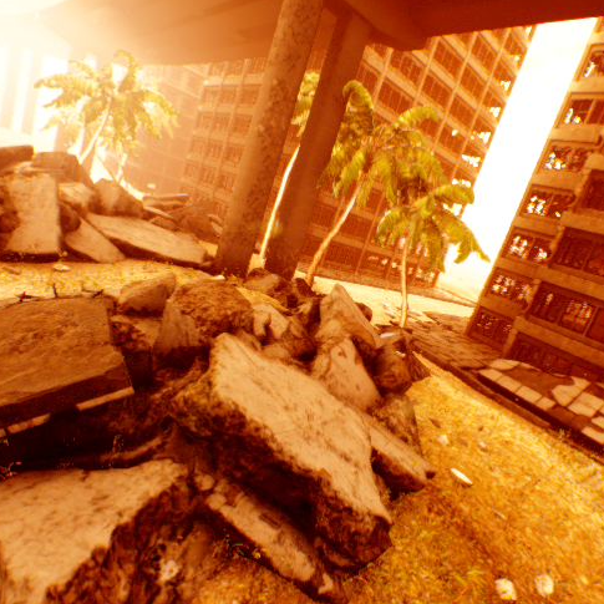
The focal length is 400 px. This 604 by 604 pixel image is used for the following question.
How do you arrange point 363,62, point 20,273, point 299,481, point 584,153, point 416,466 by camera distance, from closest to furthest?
point 299,481, point 416,466, point 20,273, point 584,153, point 363,62

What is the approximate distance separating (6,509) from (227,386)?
2.36 m

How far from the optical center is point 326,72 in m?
19.4

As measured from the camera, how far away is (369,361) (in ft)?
34.7

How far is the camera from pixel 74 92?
30689mm

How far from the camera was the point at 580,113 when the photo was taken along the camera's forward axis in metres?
26.7

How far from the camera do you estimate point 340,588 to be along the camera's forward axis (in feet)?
14.5

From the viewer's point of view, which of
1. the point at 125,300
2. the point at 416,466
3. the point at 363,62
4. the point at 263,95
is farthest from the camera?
the point at 363,62

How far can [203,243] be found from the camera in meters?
25.8

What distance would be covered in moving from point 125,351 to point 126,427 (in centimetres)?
107

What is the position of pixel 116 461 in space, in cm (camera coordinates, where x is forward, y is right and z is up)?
(538, -239, -208)

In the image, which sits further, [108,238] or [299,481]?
[108,238]

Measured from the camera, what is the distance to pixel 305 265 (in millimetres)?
35303

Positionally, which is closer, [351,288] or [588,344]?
[588,344]

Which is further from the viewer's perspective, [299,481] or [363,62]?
[363,62]

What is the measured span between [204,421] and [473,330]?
90.2 feet

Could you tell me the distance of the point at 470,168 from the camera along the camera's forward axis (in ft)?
152

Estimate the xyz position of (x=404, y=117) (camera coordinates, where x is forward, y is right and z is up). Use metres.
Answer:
(19.13, 5.02, 8.94)

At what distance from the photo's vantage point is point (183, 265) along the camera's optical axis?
18.3 metres

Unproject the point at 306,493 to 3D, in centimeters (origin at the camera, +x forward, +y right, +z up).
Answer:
(488, 8, -236)

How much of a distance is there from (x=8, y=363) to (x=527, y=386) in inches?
751

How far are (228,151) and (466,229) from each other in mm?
32917

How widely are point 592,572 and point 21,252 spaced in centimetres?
1714
